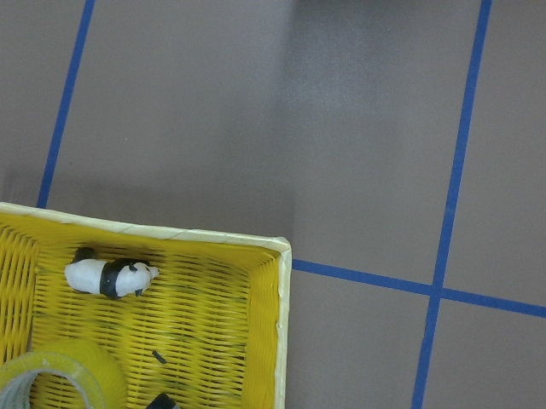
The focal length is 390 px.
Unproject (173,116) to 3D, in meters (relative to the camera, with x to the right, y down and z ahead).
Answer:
(-0.104, -0.091, 0.410)

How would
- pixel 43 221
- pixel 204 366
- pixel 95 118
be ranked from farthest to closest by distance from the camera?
pixel 95 118 > pixel 204 366 > pixel 43 221

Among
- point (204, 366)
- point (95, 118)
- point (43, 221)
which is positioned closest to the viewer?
point (43, 221)

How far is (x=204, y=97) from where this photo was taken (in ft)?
1.347

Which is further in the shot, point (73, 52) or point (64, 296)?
point (73, 52)

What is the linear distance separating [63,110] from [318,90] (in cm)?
27.0

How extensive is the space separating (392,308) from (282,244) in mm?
148

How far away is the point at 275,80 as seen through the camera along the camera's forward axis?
408 millimetres

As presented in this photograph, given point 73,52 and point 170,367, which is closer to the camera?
point 170,367

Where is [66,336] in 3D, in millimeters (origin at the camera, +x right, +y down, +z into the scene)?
(-208, 134, 394)

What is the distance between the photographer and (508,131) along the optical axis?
0.393 m

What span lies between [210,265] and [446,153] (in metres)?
0.260

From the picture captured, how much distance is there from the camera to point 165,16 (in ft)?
1.373

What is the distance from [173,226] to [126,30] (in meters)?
0.216

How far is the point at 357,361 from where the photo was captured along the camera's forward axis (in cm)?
38.3

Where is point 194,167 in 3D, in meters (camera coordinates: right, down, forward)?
(-0.081, -0.037, 0.406)

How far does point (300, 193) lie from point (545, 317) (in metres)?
0.265

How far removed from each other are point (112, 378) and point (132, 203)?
6.56 inches

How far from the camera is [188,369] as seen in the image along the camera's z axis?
0.381 m

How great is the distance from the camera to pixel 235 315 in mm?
380

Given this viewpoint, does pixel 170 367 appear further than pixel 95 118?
No

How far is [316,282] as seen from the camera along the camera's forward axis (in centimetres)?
39.0

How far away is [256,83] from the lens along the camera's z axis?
409 millimetres
